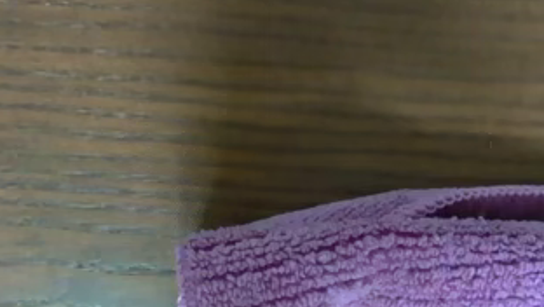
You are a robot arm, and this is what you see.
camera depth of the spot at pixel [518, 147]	0.173 metres
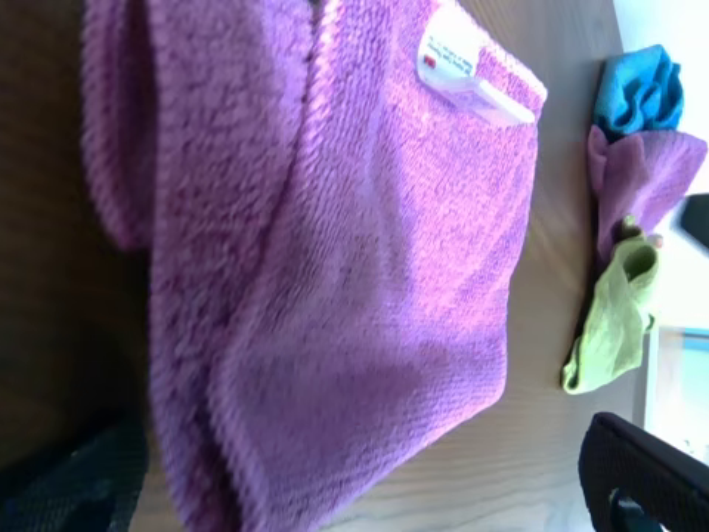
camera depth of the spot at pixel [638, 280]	0.478 metres
